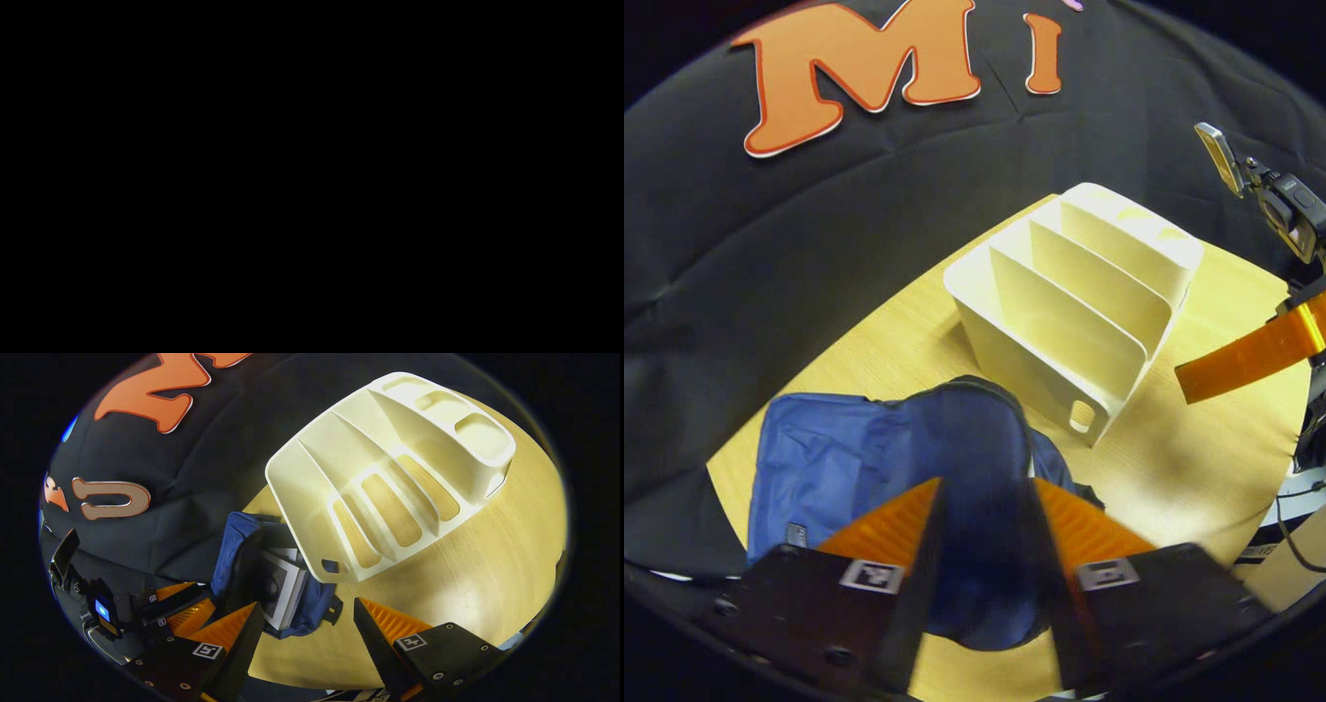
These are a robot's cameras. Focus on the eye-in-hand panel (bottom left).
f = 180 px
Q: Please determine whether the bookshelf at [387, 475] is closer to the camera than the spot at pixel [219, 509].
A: yes
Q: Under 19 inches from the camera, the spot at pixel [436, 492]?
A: yes
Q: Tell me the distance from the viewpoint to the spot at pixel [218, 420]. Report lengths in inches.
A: 11.9 inches
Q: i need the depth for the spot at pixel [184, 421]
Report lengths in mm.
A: 252 millimeters
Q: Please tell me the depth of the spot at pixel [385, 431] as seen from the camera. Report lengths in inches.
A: 10.4 inches
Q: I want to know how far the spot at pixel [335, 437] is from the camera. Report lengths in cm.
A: 26.9 centimeters
